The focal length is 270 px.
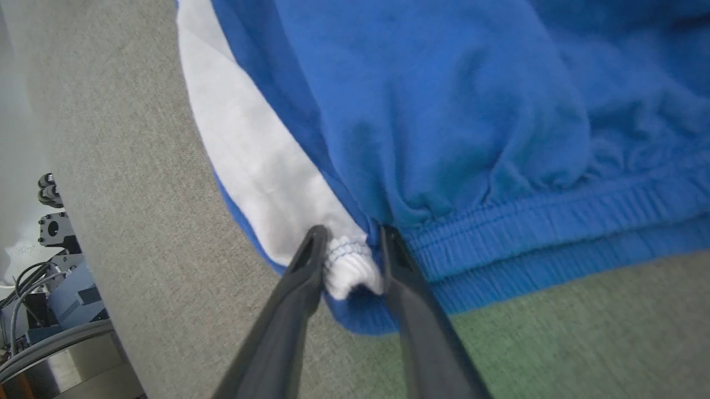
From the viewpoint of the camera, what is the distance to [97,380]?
274 mm

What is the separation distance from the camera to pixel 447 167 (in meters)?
0.088

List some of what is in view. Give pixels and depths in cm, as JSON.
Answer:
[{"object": "gathered waistband", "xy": [554, 221], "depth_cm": 8.2}]

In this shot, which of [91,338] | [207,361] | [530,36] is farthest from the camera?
[91,338]

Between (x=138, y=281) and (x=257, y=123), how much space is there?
118 mm

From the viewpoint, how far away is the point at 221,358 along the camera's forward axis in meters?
0.126

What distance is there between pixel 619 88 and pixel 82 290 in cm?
54.9

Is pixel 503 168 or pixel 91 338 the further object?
pixel 91 338

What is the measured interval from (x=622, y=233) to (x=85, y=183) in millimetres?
261

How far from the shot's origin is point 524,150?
8.2 cm

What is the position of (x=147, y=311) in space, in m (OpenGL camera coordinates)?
(-0.111, -0.061, -0.144)

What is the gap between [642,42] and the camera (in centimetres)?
7.7

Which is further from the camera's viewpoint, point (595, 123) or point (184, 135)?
point (184, 135)

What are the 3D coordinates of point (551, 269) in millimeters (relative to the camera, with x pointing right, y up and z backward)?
(63, -23, -86)

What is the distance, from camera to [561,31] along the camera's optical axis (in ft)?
0.270

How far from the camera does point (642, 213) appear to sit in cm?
7.6

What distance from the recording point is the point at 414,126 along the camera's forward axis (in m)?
0.091

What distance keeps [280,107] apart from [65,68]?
179mm
